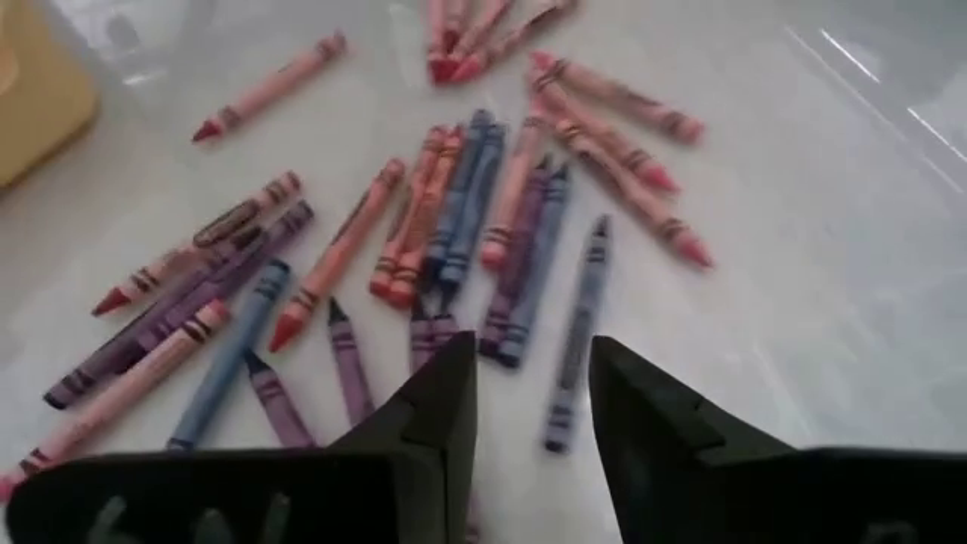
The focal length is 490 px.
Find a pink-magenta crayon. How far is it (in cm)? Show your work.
Pixel: (304, 67)
Edges: (196, 141), (345, 38)
Span in pixels = √((345 - 196)² + (141 - 38)²) = 181 px
Real span ≈ 9.6 cm
Depth = focal length × real span / span in pixels = 490 × 9.6 / 181 = 26.0 cm
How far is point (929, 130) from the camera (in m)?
0.214
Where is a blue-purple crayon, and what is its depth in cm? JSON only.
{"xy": [559, 431], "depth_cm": 16.0}
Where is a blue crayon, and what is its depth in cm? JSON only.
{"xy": [559, 188], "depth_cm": 19.7}
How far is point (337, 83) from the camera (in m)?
0.257
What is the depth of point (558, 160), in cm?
21.1
